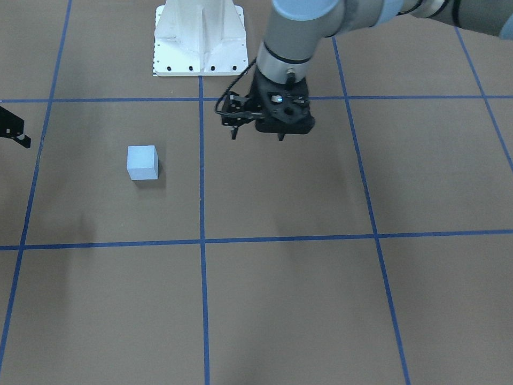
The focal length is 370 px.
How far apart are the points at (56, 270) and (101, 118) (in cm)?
39.8
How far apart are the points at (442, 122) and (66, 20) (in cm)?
111.3
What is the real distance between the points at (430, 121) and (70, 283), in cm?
99.7
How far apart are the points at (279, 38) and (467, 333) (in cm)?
72.8
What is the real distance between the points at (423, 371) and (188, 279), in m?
0.513
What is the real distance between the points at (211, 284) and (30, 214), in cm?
44.5
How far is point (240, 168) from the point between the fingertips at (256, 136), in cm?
21.4
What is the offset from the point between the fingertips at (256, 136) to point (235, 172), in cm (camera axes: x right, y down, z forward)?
-3.7, 5.7, 20.4
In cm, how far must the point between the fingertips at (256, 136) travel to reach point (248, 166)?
21.8
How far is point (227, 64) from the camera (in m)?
1.039
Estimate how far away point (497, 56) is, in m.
1.117
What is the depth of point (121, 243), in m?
0.825
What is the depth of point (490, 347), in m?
0.768
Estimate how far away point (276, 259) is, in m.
0.823
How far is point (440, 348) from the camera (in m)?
0.760
